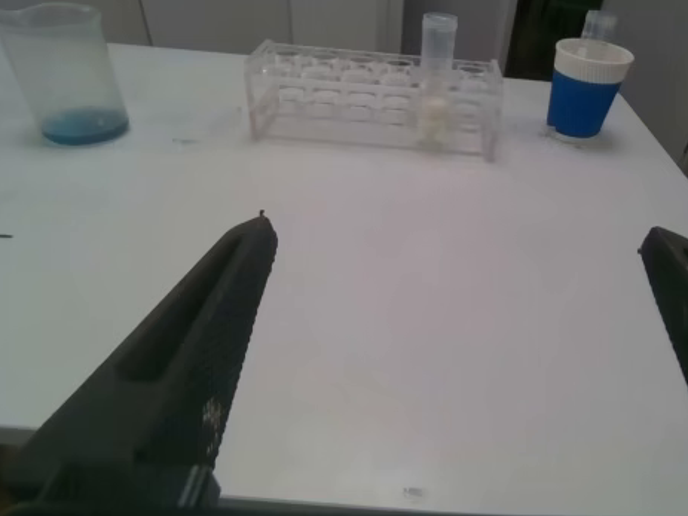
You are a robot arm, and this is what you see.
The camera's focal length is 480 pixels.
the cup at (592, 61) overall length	9.8 centimetres
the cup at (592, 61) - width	6.4 centimetres
